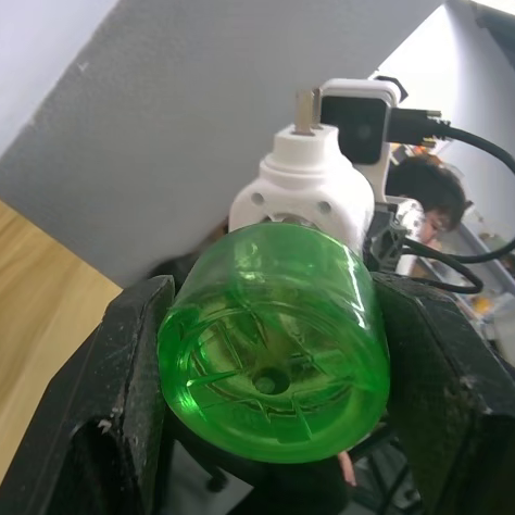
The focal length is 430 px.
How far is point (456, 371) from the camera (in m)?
0.060
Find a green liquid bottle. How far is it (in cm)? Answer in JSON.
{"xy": [273, 352], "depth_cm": 8.1}
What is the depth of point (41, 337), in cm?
42.9
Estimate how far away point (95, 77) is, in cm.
67.0
